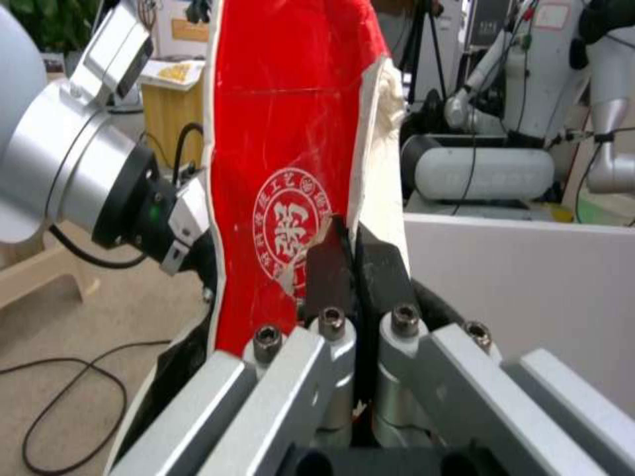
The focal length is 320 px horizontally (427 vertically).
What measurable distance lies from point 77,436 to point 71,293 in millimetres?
479

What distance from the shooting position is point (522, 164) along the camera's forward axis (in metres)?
1.122

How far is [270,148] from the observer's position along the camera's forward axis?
15.6cm

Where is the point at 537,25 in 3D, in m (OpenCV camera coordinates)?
(0.726, -0.527, 1.062)

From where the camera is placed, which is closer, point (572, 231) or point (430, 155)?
point (572, 231)

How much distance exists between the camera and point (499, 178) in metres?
1.122

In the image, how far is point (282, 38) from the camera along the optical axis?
6.04 inches

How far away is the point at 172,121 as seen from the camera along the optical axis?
5.959ft

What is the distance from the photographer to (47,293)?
1017 millimetres

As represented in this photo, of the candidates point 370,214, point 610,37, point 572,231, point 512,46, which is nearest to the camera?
point 370,214

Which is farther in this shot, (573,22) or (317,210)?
(573,22)

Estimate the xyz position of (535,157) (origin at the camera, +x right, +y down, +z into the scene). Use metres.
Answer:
(0.765, -0.210, 1.129)

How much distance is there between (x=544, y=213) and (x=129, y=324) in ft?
4.831

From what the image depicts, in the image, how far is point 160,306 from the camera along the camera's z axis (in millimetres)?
1034

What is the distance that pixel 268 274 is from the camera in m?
0.155

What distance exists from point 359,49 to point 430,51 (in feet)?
7.081

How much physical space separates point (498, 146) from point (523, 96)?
0.147m

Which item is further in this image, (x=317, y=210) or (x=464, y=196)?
(x=464, y=196)

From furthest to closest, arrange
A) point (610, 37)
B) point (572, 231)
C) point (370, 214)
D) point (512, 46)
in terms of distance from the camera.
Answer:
1. point (512, 46)
2. point (610, 37)
3. point (572, 231)
4. point (370, 214)

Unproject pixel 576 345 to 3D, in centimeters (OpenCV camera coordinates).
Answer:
(55.8, 17.6, 69.2)

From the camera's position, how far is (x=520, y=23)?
112.8 centimetres

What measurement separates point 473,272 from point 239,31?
0.585m

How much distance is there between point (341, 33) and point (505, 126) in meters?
1.307
